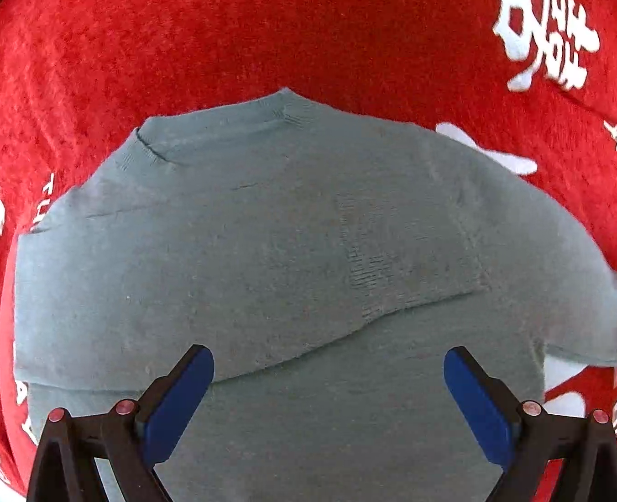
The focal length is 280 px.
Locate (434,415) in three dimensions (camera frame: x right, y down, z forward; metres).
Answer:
(0.074, 0.097, 0.134)

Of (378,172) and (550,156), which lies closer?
(378,172)

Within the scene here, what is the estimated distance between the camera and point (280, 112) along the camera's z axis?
0.693 ft

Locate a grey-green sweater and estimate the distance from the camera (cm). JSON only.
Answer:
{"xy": [279, 238], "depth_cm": 17.5}

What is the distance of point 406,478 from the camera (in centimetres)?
12.1

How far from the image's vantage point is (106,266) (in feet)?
0.562

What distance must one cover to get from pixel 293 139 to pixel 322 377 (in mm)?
169

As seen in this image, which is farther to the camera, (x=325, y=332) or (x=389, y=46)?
(x=389, y=46)

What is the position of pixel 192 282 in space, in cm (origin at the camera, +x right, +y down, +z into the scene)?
(-7.2, 1.9, 16.4)

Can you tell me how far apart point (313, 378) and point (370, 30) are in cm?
29.8

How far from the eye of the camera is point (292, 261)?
171 mm

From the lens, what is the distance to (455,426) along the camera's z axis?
0.130 metres

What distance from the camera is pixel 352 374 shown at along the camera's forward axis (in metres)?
0.146

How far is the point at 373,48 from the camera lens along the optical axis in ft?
0.711

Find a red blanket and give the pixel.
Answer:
[279,23]

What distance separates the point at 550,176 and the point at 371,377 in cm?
29.6

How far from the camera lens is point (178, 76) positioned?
21.1 centimetres

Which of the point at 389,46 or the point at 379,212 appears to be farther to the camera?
the point at 389,46

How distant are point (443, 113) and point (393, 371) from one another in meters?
0.237
